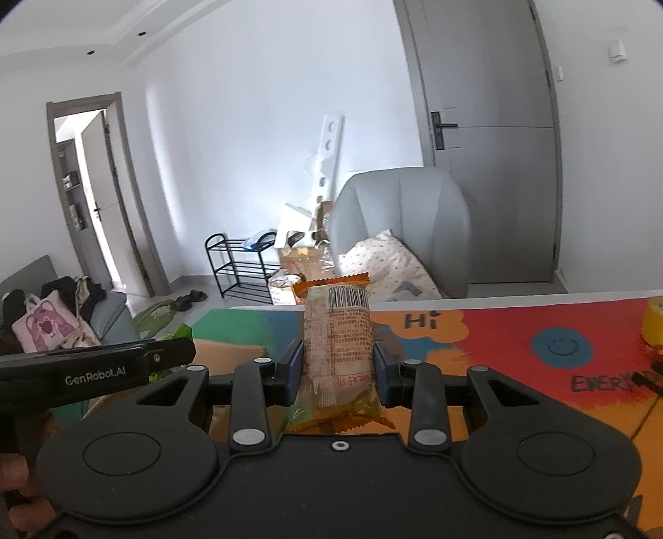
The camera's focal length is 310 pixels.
Can you see whether the spot at pixel x=276, y=193 or the colourful painted mat at x=538, y=327 is farther from the camera?
Answer: the spot at pixel x=276, y=193
Need depth of the spot at pixel x=250, y=476 from the camera.
Answer: around 4.5 centimetres
Is it the case that the spot at pixel x=368, y=227 is closer to the camera than the spot at pixel x=516, y=370? Return a boolean.
Answer: false
Give me the depth of the spot at pixel x=570, y=373.
Answer: around 28.8 centimetres
Is the spot at pixel x=255, y=321 in excess of 40 centimetres from the lens? Return a boolean.
Answer: true
What distance separates the spot at pixel x=345, y=54 from the camera?
Answer: around 157.6 centimetres
